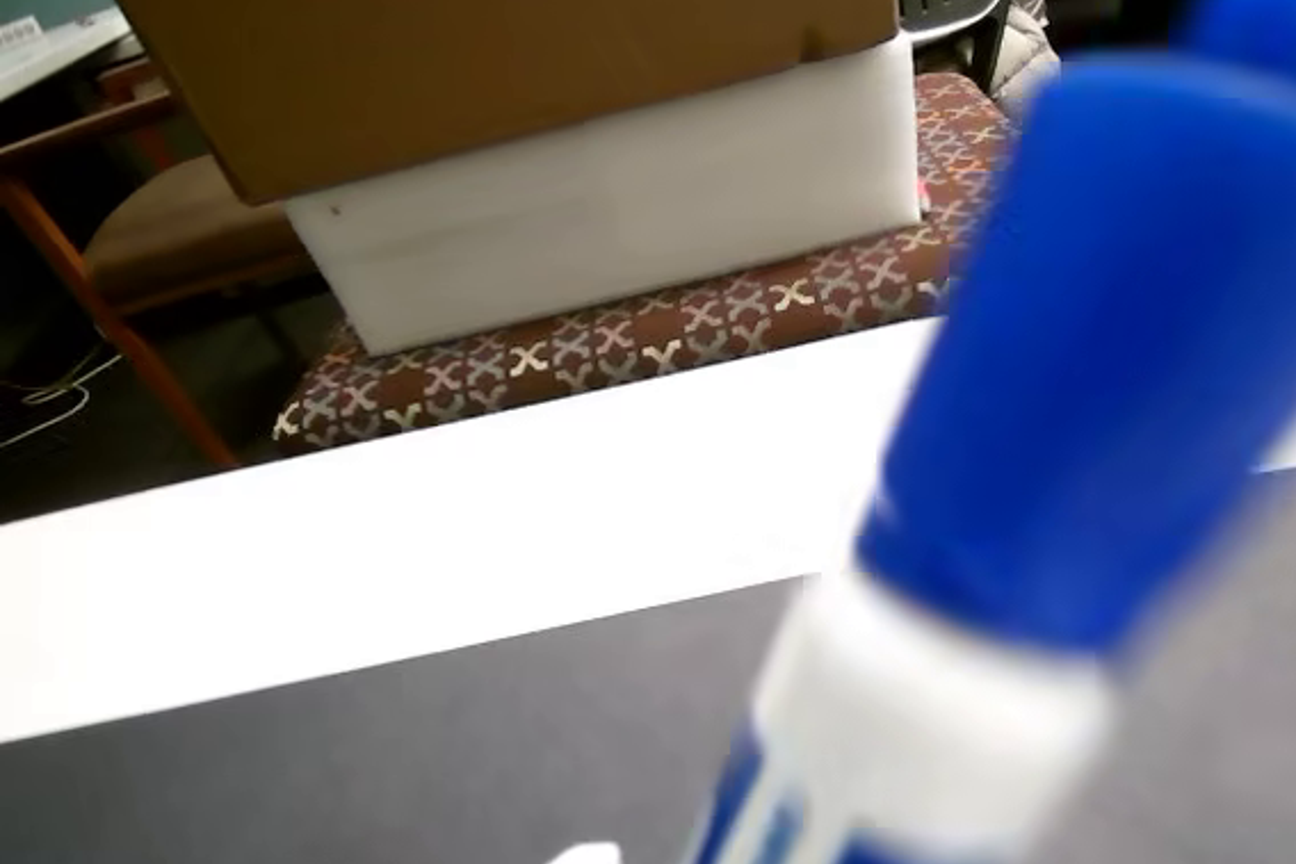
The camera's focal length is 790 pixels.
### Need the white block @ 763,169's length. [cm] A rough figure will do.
39

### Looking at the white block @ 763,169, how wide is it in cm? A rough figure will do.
11

